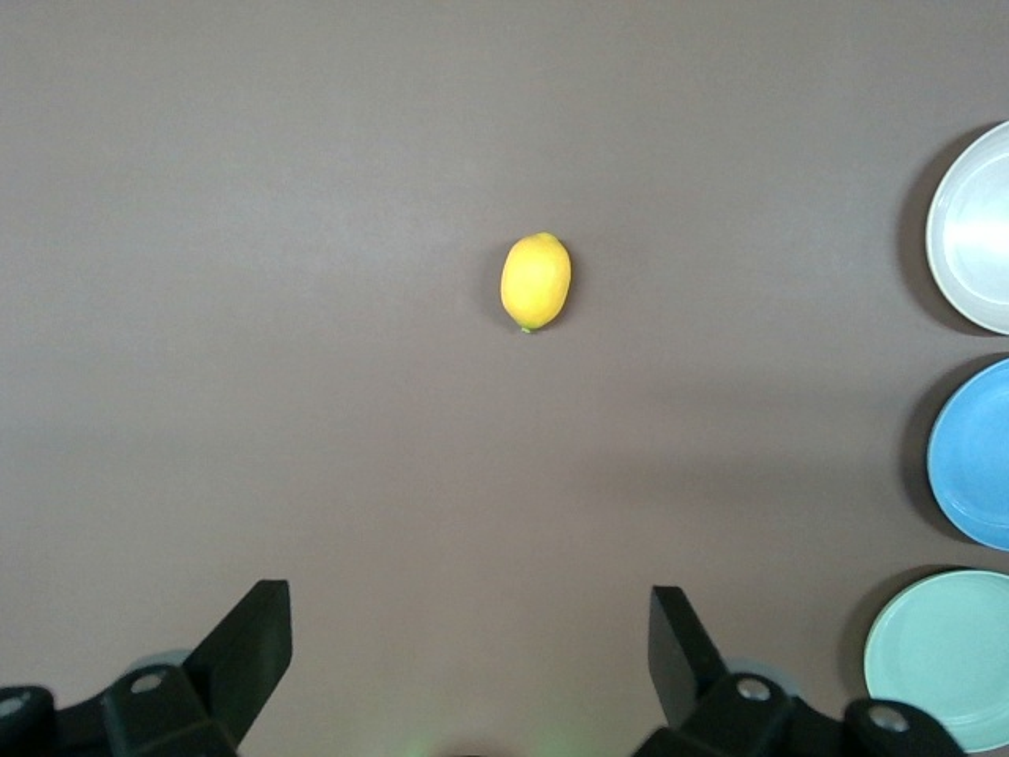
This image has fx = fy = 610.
(1) How much jaw opening does the lemon at (538,267) require? Tell me briefly.
Solution: Somewhere near 6.1 cm.
(2) how far between the lemon at (538,267) and the plate at (968,213)
Answer in a sentence.
Solution: It comes to 40.8 cm.
(3) camera to the plate at (968,213) distance pls
Answer in a sentence.
Solution: It's 56.6 cm away.
